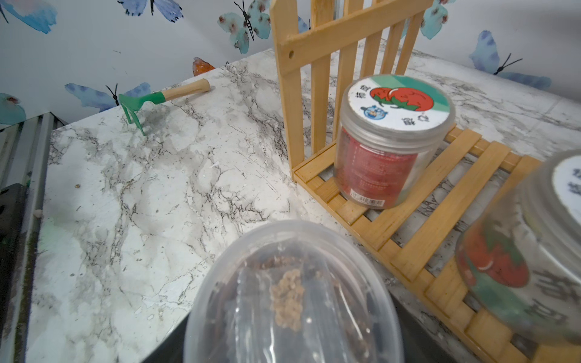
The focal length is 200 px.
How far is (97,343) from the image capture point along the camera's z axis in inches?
6.70

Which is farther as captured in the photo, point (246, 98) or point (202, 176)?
point (246, 98)

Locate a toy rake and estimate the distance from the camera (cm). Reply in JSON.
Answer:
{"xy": [138, 103], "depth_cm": 32.6}

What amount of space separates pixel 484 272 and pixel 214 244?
22.8 cm

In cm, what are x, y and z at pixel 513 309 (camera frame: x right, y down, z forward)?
(14.0, 7.6, 12.8)

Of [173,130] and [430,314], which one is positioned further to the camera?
[173,130]

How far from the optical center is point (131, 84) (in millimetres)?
455

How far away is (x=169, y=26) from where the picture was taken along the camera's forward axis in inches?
17.25

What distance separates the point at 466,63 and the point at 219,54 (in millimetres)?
561

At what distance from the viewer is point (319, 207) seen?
0.760ft

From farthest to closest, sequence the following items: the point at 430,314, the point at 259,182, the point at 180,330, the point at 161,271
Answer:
the point at 259,182 > the point at 161,271 > the point at 430,314 > the point at 180,330

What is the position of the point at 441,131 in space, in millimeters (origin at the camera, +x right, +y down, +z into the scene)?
(104, -32, 142)

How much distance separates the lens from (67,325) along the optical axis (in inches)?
7.08

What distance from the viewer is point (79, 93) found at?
16.31 inches

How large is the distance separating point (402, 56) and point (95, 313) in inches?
16.70

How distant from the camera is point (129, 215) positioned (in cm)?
24.4

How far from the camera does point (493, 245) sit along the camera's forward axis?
0.133 m

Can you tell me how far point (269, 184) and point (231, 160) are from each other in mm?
72
